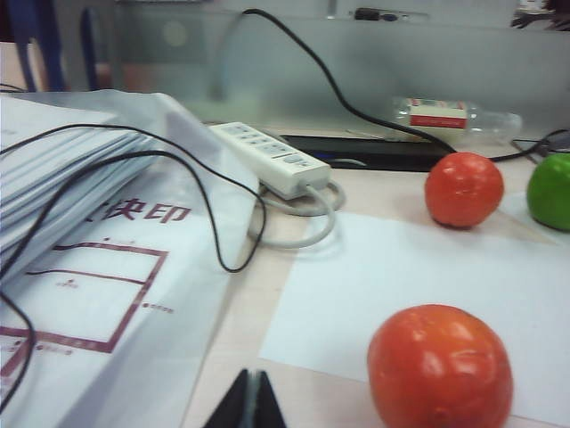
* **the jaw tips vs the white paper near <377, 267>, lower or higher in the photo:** Lower.
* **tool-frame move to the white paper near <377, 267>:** Right 3.3 inches, down 5.5 inches, forward 9.1 inches.
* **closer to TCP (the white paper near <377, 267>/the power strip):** The white paper.
